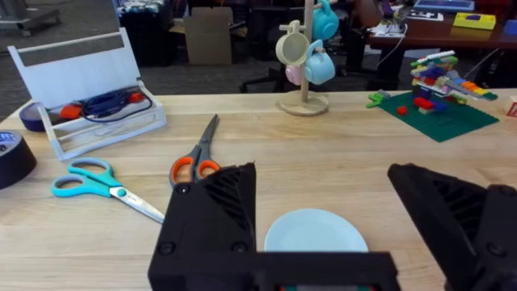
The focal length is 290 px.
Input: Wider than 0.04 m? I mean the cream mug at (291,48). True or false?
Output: True
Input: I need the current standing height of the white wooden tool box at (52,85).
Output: 0.110 m
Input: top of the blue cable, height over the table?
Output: 0.054 m
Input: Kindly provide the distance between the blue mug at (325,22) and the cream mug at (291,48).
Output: 0.110 m
